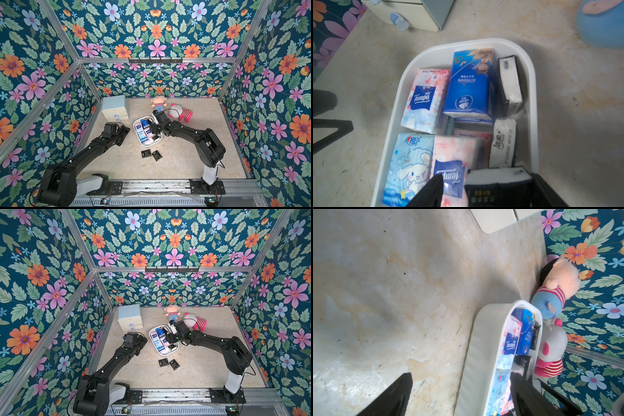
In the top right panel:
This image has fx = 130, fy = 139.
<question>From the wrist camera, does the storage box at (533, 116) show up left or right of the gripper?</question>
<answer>right</answer>
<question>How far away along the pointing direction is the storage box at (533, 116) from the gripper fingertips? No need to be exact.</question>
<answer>roughly 3 centimeters</answer>
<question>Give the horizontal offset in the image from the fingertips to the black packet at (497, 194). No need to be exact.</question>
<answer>1 centimeter to the right</answer>
